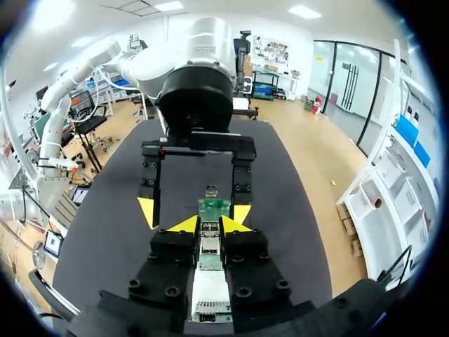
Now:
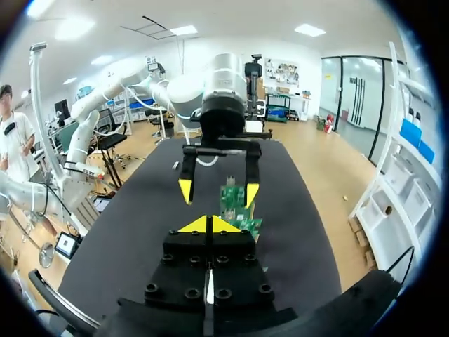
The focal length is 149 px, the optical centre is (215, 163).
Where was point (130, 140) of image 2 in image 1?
[111, 121]
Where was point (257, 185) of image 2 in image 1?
[248, 206]
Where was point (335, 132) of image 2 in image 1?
[323, 114]
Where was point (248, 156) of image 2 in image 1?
[236, 158]
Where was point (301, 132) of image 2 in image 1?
[288, 111]
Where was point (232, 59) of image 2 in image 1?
[218, 23]
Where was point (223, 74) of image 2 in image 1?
[203, 40]
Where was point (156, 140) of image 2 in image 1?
[138, 119]
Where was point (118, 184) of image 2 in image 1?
[99, 169]
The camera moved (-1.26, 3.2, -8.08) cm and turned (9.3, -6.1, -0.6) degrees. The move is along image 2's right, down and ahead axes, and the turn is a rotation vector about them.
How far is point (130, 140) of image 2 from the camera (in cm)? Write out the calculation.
In image 1: (111, 121)
Lens distortion: too large to triangulate
Depth ≈ 295.4 cm
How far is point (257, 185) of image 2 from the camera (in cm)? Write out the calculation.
In image 1: (248, 206)
Lens distortion: small
Corrected for the turn = (248, 206) rotated by (-9.3, 6.1, 0.6) degrees = (267, 236)
Parallax in y = 236 - 185 = 51 px
Pixels from centre = 236 - 163 = 73 px
Depth = (focal length · move down - pixels from centre · move ahead) / parallax = (149 · 3.2 - 73 · (-8.08)) / 51 = (476.8 - (-589.84)) / 51 = 1066.64 / 51 = 20.9 cm
